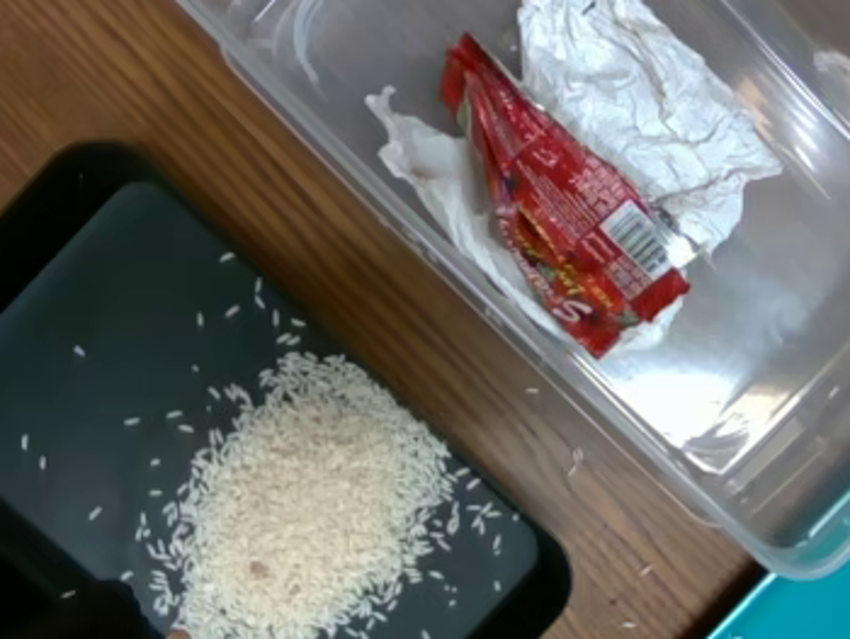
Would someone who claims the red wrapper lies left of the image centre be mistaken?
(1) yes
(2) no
1
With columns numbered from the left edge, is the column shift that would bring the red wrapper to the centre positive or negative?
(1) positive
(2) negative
2
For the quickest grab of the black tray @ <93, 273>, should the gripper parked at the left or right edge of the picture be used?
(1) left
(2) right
1
